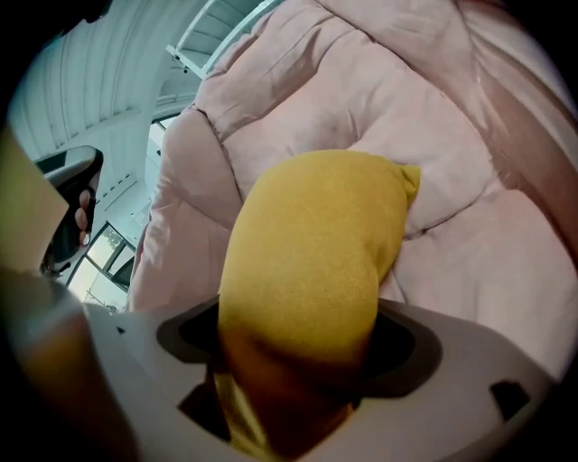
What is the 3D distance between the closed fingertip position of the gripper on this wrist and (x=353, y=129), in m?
0.20

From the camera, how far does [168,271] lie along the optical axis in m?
0.14

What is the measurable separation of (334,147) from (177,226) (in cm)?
26.1

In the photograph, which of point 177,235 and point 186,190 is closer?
point 177,235

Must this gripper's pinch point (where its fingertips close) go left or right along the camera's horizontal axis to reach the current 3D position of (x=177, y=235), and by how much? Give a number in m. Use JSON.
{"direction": "left", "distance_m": 0.169}

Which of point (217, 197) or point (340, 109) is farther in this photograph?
point (217, 197)

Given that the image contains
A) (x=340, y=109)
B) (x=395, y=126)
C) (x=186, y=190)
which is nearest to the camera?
(x=395, y=126)

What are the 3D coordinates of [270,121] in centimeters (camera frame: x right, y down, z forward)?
(-3.6, -18.0, 18.5)

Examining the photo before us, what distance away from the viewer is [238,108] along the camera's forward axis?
0.19 meters

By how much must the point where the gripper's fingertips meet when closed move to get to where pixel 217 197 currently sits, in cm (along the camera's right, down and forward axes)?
(-12.5, -11.3, 11.0)

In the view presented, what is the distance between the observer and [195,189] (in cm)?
20.7

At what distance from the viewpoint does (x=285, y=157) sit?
0.598 ft

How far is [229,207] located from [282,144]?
0.13 metres

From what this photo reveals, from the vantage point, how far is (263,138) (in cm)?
19.3

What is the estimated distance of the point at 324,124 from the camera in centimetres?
15.1

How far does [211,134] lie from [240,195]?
16.4 cm

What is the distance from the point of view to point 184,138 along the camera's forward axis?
8.57 inches

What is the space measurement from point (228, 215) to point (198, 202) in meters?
0.06

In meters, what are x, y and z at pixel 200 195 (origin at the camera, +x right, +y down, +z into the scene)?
(-0.161, -0.063, 0.209)

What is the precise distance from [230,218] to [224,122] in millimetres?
201

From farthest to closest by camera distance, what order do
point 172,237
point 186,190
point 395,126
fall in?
1. point 186,190
2. point 172,237
3. point 395,126

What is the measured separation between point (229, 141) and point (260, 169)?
111 millimetres

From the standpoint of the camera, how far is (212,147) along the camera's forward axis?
229mm

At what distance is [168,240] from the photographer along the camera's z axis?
0.539ft

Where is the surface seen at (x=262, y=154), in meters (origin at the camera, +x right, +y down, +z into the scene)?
(-0.048, -0.122, 0.197)

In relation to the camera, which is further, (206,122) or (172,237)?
(206,122)
